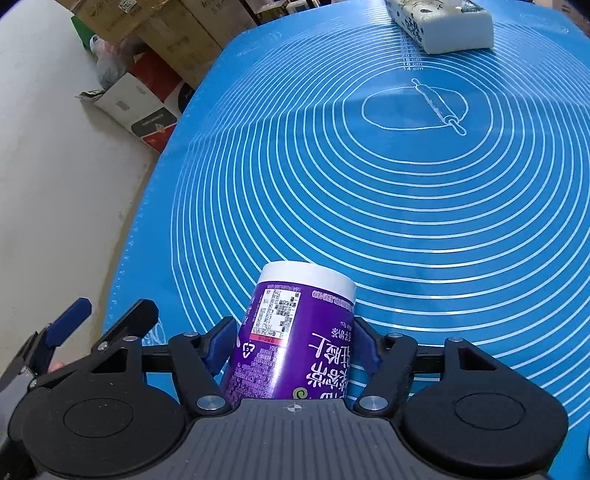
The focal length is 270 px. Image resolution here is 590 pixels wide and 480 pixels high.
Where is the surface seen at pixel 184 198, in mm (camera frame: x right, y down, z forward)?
(-126, -69, 286)

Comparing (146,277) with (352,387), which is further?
(146,277)

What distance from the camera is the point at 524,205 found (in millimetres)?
135

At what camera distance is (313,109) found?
0.24 metres

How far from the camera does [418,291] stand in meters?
0.15

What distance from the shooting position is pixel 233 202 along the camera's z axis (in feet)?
0.81

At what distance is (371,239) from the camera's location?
0.18 meters

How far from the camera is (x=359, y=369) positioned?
15.2cm

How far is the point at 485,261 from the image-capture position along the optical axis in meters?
0.14

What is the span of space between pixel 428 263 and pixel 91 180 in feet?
4.06

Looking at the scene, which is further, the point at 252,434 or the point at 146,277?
the point at 146,277

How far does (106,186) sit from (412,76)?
120.8 cm

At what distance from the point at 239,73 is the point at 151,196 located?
227mm

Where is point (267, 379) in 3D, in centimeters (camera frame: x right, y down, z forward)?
(-1.2, 4.7, 10.2)

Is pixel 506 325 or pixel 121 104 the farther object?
pixel 121 104

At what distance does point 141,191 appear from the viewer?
1125mm

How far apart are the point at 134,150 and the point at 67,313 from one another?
3.847 ft

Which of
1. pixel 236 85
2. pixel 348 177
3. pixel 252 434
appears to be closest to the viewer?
pixel 252 434

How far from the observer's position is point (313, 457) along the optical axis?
0.04m

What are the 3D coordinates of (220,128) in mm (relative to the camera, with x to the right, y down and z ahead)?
(-94, -162, 304)

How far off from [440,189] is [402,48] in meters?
0.20

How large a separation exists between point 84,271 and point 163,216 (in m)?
0.97

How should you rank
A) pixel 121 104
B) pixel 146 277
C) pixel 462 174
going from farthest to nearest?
pixel 121 104 > pixel 146 277 > pixel 462 174
